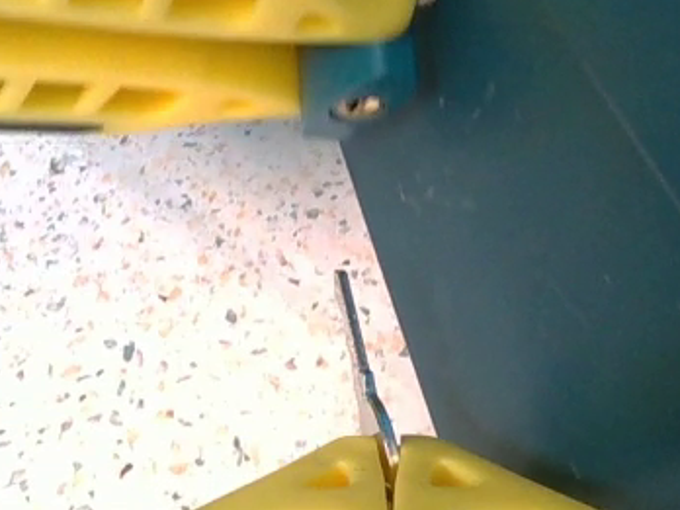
<question>Is the padlock located at <358, 92> less than 17 cm away from where the picture was taken?</question>
<answer>yes</answer>
<question>What's the depth to pixel <370, 440>?</question>
<answer>about 9.0 cm</answer>
<question>How far does the camera sit from pixel <284, 317>?</question>
<answer>about 19.1 cm</answer>
<question>From the camera, how far is pixel <620, 464>?</question>
<answer>about 7.5 cm</answer>
<question>Let me know the depth of pixel <79, 294>.</question>
<answer>about 20.6 cm</answer>
